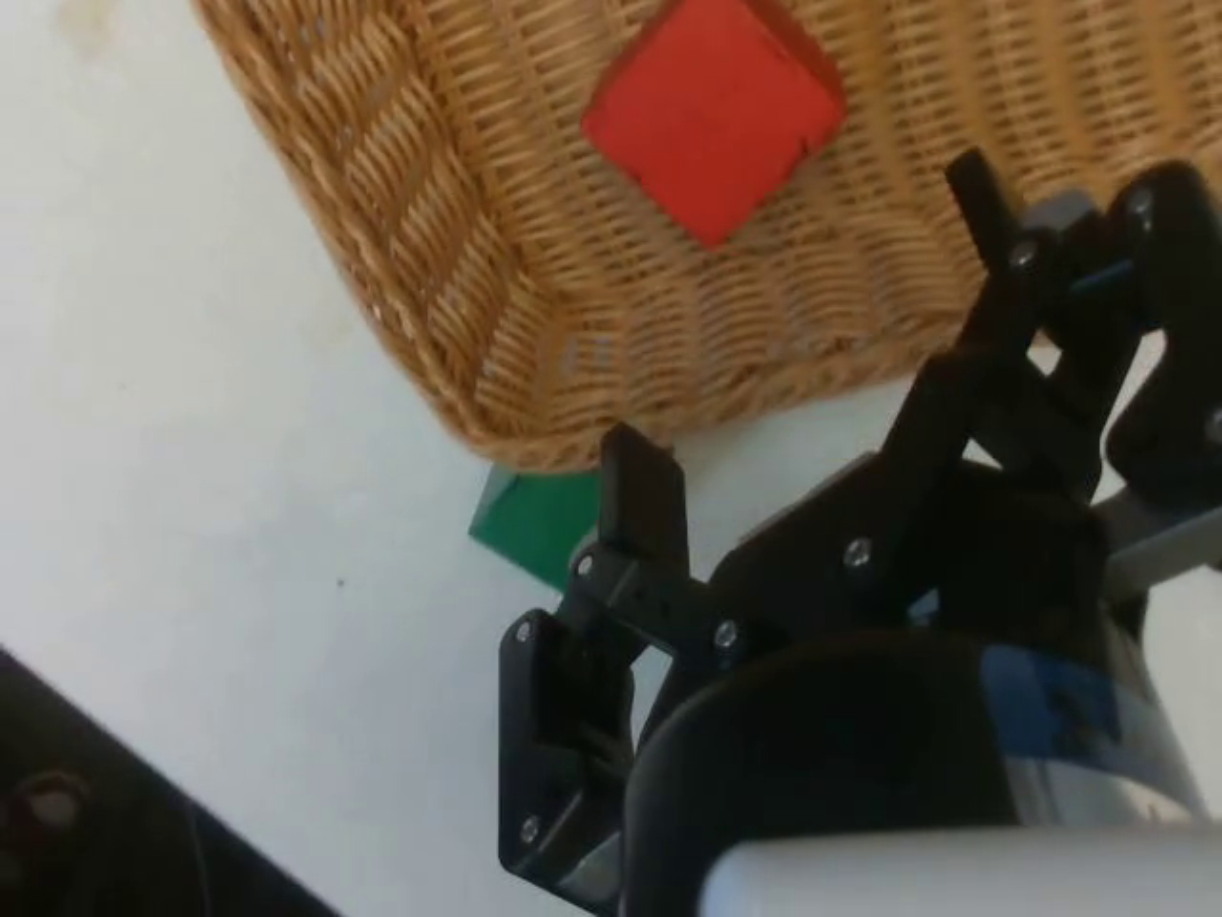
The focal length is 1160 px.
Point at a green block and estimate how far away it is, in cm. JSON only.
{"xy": [537, 520], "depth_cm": 39.0}
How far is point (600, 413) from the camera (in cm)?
36.3
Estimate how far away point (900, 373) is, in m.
0.332
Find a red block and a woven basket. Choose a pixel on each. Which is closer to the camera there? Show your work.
Red block: at (722, 94), depth ≈ 28.6 cm
Woven basket: at (548, 310), depth ≈ 38.3 cm
Depths: 28.6 < 38.3
Closer: red block
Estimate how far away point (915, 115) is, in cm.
33.7
